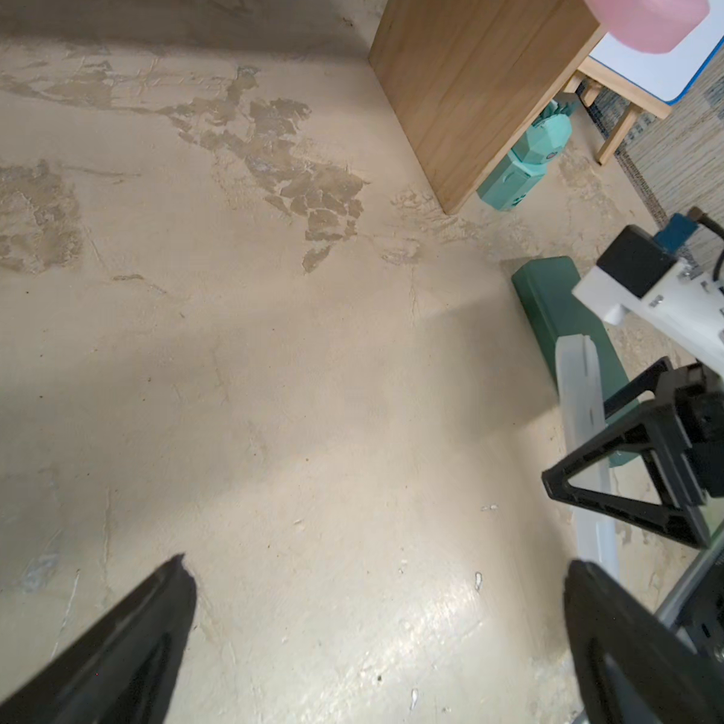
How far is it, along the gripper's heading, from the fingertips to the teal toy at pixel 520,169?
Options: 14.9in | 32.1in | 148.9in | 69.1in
14.9in
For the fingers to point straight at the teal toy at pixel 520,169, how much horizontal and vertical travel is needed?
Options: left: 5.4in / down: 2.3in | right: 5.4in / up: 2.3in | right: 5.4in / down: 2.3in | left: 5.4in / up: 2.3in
right: 5.4in / up: 2.3in
